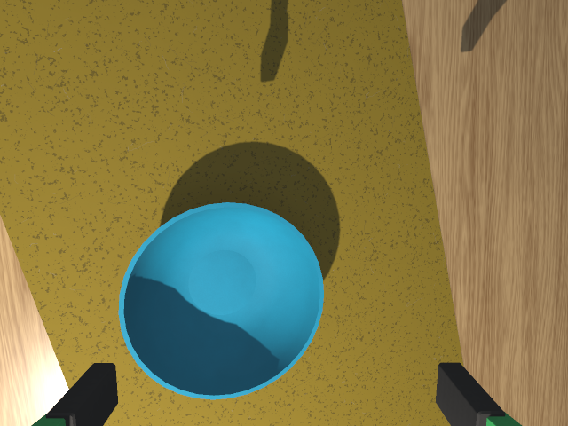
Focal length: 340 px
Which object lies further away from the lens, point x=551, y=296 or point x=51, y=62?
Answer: point x=551, y=296
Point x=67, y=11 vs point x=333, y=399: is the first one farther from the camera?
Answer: nope
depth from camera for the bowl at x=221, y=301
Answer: approx. 275 millimeters
